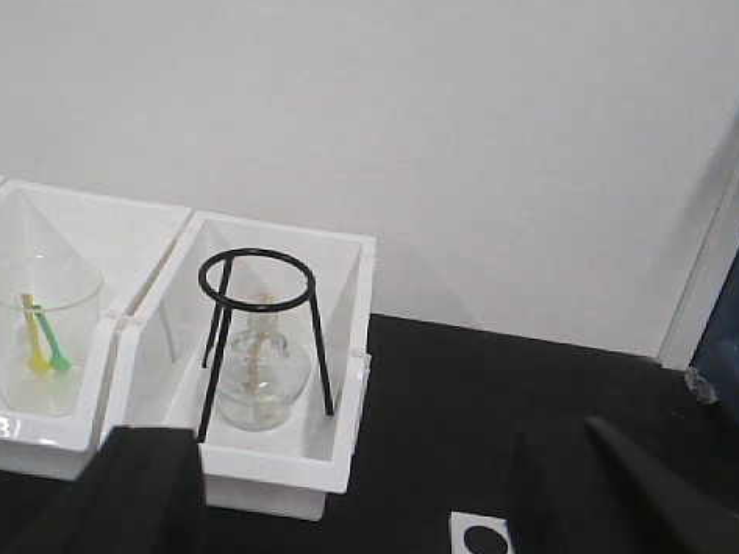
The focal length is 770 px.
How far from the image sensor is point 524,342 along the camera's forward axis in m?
0.749

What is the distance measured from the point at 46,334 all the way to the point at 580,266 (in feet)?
1.515

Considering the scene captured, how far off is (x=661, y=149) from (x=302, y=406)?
371 mm

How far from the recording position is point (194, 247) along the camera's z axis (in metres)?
0.605

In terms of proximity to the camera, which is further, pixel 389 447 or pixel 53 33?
pixel 53 33

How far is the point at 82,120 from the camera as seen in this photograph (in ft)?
2.239

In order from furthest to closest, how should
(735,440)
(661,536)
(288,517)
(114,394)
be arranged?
(735,440) > (288,517) > (114,394) > (661,536)

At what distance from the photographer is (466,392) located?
2.185 feet

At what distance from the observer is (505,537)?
0.410 metres

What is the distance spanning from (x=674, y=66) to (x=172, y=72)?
1.360ft

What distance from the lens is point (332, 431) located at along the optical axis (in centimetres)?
53.3

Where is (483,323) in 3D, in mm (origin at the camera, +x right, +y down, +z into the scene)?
(112, 46, 756)

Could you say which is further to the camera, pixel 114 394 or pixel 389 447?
pixel 389 447

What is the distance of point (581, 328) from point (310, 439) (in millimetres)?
309

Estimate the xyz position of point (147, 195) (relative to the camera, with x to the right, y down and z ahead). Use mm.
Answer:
(-206, -76, 714)

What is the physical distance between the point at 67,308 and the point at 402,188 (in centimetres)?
30.5

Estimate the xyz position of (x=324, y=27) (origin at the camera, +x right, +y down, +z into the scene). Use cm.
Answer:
(-3.7, -20.5, 62.9)

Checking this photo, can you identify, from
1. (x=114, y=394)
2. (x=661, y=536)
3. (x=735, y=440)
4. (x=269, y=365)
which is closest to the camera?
(x=661, y=536)

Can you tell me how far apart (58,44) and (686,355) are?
2.071 ft

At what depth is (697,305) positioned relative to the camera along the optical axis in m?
0.716

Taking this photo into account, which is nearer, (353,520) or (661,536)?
(661,536)

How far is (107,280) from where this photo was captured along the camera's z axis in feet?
2.199

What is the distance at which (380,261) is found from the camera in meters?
0.730
